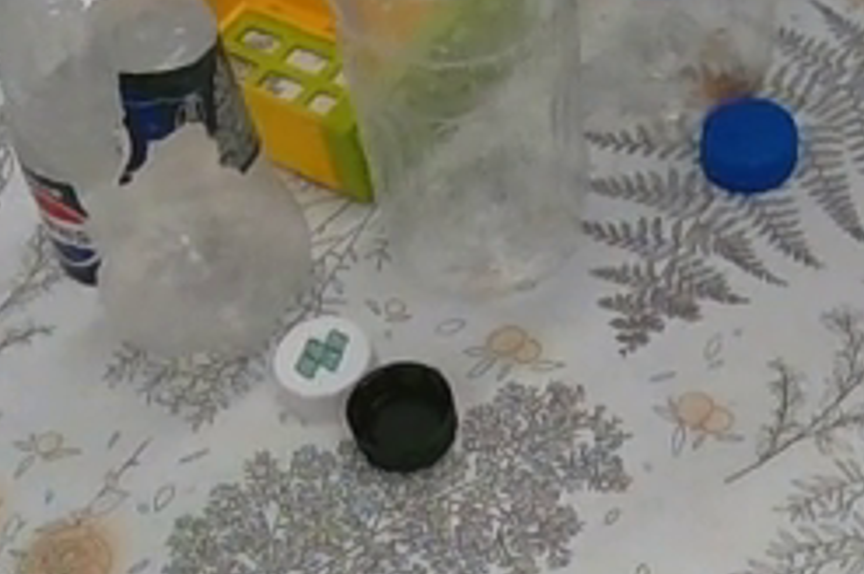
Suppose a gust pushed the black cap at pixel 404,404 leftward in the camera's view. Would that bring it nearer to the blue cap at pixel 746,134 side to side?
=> No
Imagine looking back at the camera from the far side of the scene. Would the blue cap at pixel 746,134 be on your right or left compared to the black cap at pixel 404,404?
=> Left
